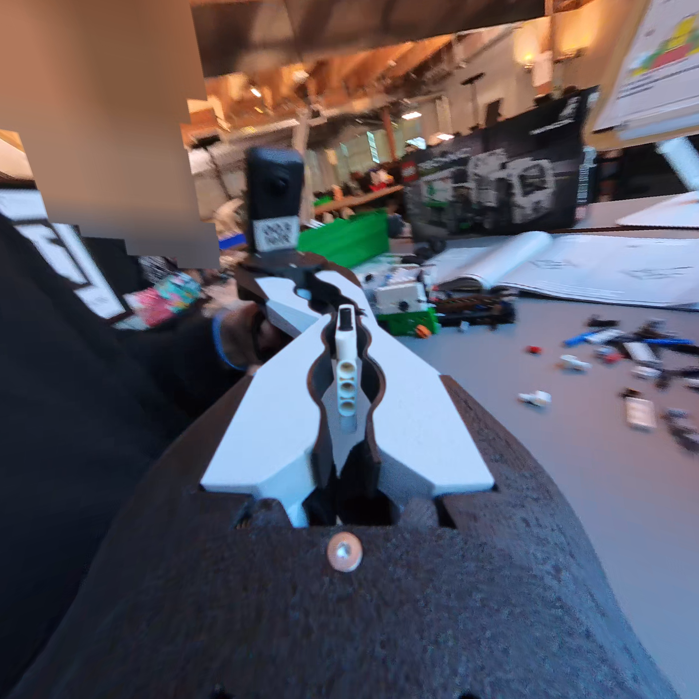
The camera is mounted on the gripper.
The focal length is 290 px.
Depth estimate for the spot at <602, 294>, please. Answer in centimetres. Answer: Around 30.1 cm
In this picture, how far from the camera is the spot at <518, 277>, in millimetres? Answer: Around 372 mm
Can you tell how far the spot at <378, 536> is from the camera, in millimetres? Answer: Around 52 mm
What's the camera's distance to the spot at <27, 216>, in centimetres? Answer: Around 55.6 cm
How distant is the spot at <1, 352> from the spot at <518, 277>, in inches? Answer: Around 19.6 in
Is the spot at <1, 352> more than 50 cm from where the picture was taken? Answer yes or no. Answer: No
